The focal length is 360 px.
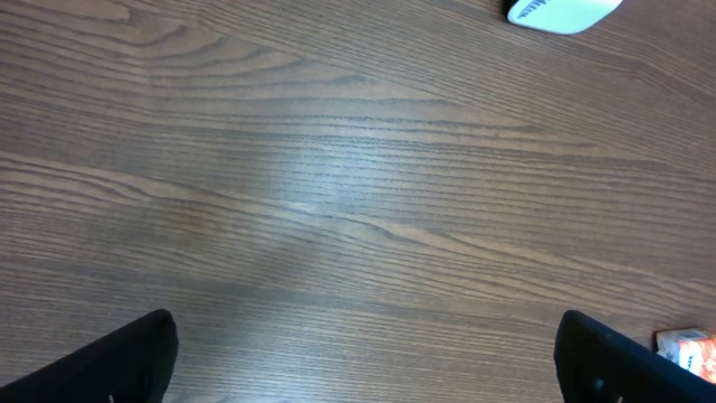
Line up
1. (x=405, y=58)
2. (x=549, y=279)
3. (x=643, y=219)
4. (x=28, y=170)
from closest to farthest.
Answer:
(x=28, y=170)
(x=405, y=58)
(x=549, y=279)
(x=643, y=219)

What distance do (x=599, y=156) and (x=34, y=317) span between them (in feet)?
1.698

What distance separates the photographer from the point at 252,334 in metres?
0.296

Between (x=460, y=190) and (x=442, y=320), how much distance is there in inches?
4.81

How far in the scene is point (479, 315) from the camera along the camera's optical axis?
348 mm

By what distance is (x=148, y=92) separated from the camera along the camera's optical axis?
27.4 centimetres

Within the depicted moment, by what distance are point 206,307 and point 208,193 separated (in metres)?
0.090

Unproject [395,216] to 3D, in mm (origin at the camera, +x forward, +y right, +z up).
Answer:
(325, 32, -13)

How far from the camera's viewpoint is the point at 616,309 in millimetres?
390

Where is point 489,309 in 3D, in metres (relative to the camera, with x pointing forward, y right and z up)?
(0.350, 0.126, -0.104)

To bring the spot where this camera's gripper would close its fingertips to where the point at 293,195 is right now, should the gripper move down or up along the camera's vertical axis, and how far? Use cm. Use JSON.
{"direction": "up", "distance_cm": 4.0}

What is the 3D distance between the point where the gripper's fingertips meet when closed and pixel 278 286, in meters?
0.218

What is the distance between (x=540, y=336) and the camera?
366 millimetres

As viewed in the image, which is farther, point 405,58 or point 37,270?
point 405,58

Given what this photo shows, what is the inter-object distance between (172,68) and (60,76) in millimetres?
75

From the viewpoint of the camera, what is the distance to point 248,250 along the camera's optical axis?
29.4 centimetres

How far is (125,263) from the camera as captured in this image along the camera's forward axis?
0.891 feet

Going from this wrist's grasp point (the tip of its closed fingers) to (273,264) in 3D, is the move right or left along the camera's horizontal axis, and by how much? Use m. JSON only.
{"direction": "left", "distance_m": 0.070}

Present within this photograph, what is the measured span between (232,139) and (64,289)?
16.3 centimetres

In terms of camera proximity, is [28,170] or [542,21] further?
[542,21]

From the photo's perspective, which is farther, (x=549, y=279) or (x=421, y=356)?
(x=549, y=279)

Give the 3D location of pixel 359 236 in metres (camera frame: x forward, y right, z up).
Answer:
(0.317, 0.000, -0.030)

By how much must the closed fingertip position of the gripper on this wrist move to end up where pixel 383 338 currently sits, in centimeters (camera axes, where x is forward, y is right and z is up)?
(22.9, 2.2, -8.8)

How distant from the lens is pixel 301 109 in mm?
303

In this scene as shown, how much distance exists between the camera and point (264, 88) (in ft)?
0.967

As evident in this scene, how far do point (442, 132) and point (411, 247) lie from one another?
11.0 cm

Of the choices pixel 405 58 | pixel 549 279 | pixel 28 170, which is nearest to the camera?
pixel 28 170
